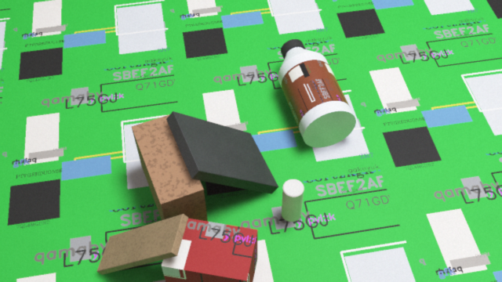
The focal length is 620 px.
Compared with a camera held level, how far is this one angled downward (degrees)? 53 deg
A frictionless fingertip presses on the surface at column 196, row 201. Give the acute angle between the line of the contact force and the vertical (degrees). 90 deg
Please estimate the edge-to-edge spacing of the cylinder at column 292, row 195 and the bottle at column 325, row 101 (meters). 0.073 m
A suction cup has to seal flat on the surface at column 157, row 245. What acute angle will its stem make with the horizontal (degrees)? 50 deg
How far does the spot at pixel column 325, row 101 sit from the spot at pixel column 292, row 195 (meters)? 0.123 m
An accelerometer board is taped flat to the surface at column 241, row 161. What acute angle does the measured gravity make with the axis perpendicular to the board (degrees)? 43 deg
